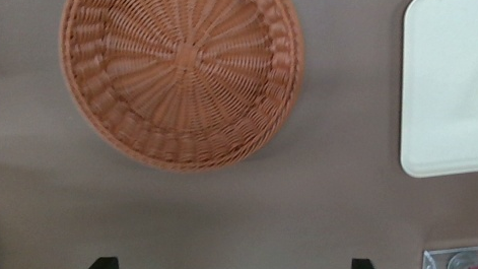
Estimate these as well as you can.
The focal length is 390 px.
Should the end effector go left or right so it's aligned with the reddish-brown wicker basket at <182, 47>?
left
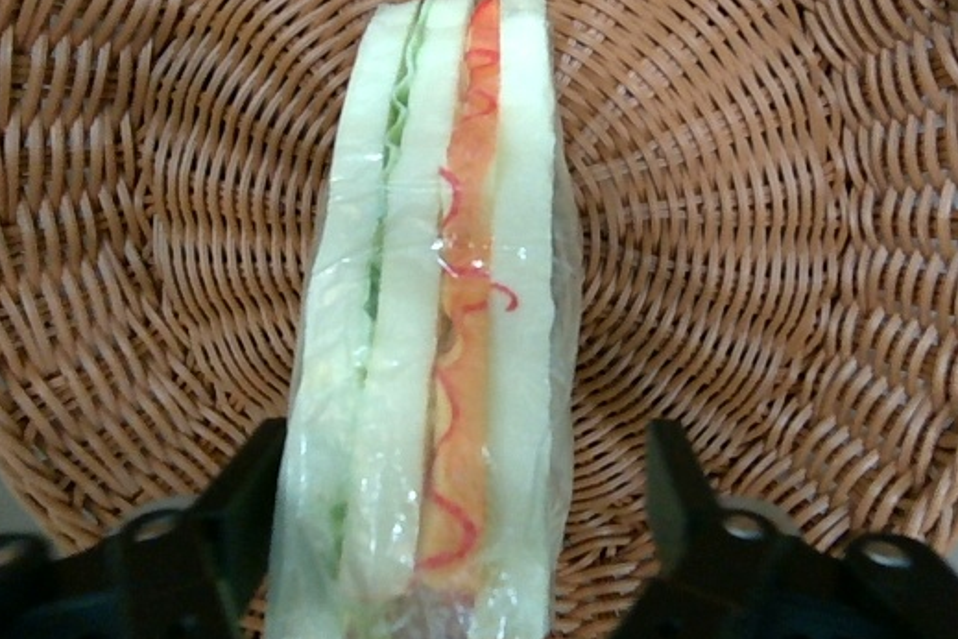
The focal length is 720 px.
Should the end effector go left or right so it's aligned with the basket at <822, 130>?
right
